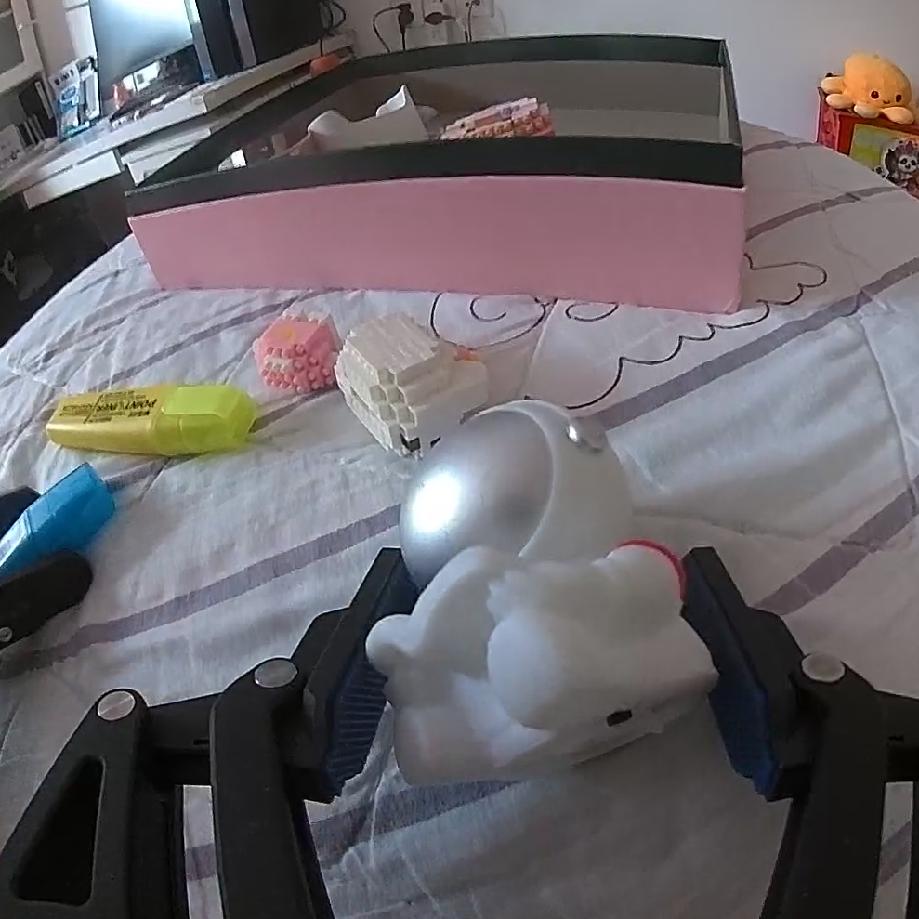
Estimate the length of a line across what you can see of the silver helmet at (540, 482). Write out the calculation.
True size ≈ 4.3 cm
Endpoints: (402, 506), (623, 468)
Size in pixels = √((623 − 402)² + (506 − 468)²) = 224 px
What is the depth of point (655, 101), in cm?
33.5
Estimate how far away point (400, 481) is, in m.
0.144
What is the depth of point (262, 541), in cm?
13.4
